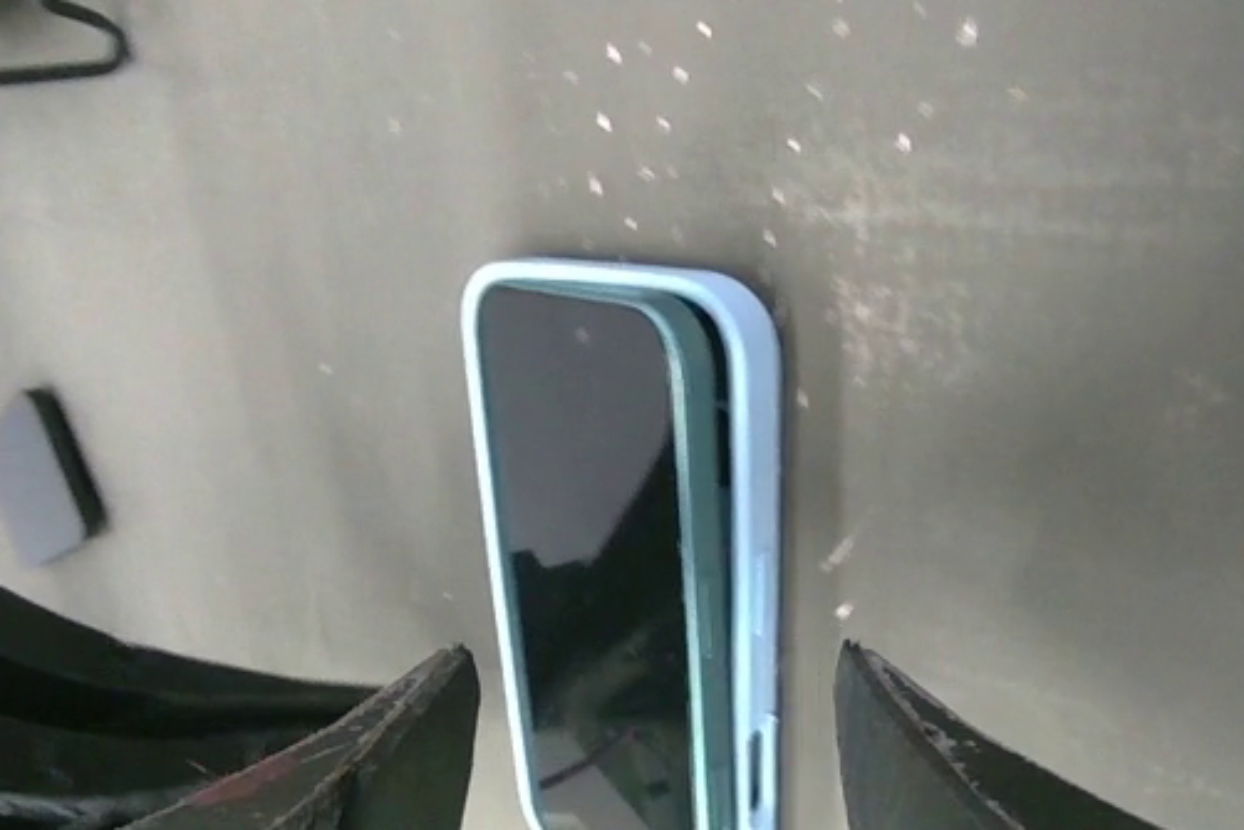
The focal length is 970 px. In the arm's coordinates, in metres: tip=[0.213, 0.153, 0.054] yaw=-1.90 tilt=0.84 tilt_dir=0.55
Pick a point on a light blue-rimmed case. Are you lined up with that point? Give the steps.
Light blue-rimmed case: at (739, 315)
Spot straight below the gripper: (820, 576)
Gap right in the image ≈ -0.012 m
Gap up in the image ≈ 0.048 m
Image right, in the arm's axes = (cos(yaw), sin(yaw)) = (cos(-1.90), sin(-1.90)) = (-0.323, -0.946)
Image up, in the arm's axes = (-sin(yaw), cos(yaw)) = (0.946, -0.323)
Move = gap right × image right + gap up × image up = -0.012 × (-0.323, -0.946) + 0.048 × (0.946, -0.323) = (0.049, -0.004) m
New position = tip + move = (0.213, 0.153) + (0.049, -0.004) = (0.262, 0.149) m
Length of the move = √(0.049² + (-0.004)²) = 0.049 m
Lined up (within 0.02 m)? 0.049 ≥ 0.02, so no
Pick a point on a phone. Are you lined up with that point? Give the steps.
Phone: at (595, 392)
Spot straight below the gripper: (820, 576)
Gap right in the image ≈ -0.039 m
Gap up in the image ≈ 0.031 m
Image right, in the arm's axes = (cos(yaw), sin(yaw)) = (cos(-1.90), sin(-1.90)) = (-0.323, -0.946)
Image up, in the arm's axes = (-sin(yaw), cos(yaw)) = (0.946, -0.323)
Move = gap right × image right + gap up × image up = -0.039 × (-0.323, -0.946) + 0.031 × (0.946, -0.323) = (0.042, 0.027) m
New position = tip + move = (0.213, 0.153) + (0.042, 0.027) = (0.255, 0.180) m
Length of the move = √(0.042² + 0.027²) = 0.050 m
Lined up (within 0.02 m)? 0.050 ≥ 0.02, so no
